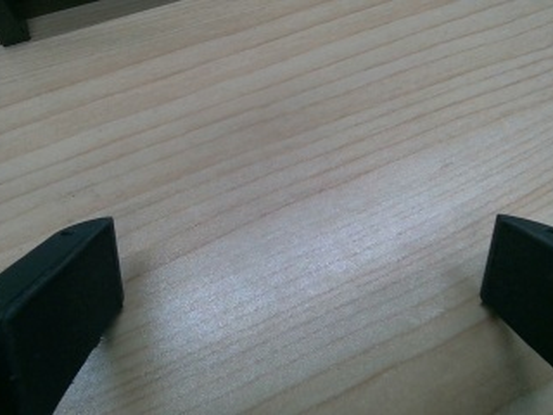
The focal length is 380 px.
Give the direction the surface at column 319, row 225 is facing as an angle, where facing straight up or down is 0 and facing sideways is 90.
0 deg.

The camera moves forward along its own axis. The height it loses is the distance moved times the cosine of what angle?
25 deg.

